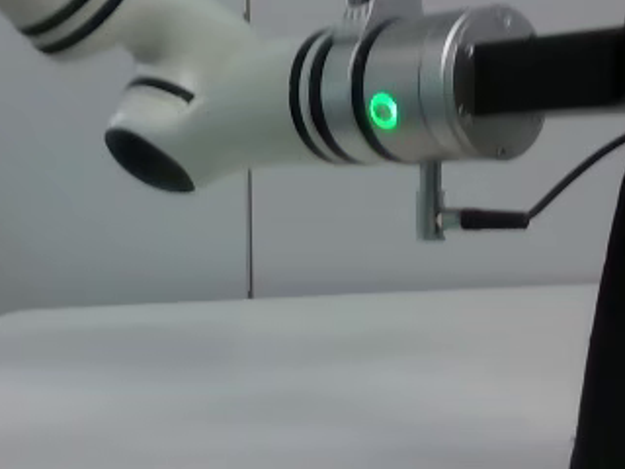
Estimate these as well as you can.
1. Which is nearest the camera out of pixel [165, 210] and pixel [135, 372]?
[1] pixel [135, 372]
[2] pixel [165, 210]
1
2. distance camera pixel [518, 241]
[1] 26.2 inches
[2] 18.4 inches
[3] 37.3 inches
3
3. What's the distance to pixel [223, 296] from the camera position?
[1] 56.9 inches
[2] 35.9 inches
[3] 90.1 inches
2
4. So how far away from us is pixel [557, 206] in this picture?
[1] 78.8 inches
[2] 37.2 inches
2
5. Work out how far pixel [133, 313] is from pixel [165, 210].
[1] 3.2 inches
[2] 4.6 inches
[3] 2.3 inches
1
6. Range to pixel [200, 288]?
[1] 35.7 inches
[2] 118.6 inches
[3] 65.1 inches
1
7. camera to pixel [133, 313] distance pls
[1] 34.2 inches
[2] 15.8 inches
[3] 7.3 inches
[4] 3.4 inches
1
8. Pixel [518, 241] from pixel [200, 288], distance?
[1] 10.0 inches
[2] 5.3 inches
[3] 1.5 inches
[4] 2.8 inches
1
